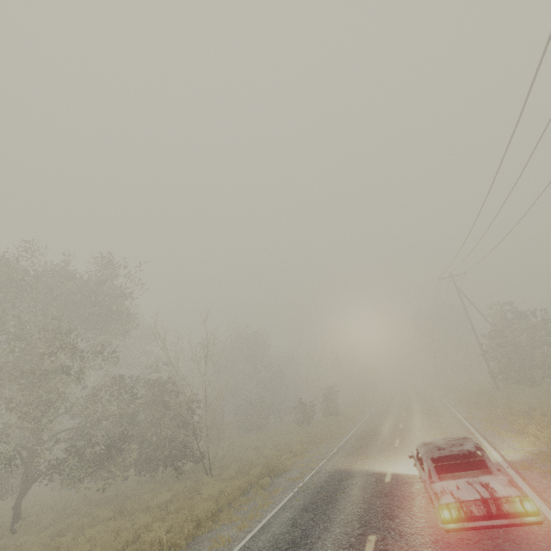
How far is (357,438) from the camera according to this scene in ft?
57.8

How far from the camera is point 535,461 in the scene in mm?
8953

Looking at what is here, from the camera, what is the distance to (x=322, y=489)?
10.0 m

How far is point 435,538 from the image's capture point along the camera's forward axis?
5766 millimetres

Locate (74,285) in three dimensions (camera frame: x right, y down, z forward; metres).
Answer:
(-12.93, 0.64, 17.72)

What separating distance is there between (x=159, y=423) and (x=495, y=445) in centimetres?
1905

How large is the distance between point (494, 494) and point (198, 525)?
9.45 metres

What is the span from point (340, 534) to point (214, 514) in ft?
18.3

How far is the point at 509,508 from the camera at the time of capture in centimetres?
505

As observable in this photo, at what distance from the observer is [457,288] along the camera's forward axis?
2983 centimetres

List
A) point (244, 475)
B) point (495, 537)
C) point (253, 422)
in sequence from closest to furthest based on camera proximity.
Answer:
point (495, 537), point (244, 475), point (253, 422)

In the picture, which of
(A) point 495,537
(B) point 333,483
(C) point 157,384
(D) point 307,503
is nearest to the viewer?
(A) point 495,537

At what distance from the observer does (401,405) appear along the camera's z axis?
97.0ft

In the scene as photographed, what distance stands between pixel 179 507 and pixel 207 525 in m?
2.91

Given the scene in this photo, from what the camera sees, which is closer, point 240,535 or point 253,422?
point 240,535

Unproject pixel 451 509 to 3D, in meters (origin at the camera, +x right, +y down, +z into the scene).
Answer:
(3.39, 4.50, 5.30)

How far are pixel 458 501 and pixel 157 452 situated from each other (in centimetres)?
1802

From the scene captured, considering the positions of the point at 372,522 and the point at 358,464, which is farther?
the point at 358,464

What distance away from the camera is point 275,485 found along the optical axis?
12.5 m

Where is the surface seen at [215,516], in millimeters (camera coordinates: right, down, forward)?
(-2133, 8608, 9820)

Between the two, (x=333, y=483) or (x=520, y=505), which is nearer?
(x=520, y=505)

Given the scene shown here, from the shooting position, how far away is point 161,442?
17.7 metres
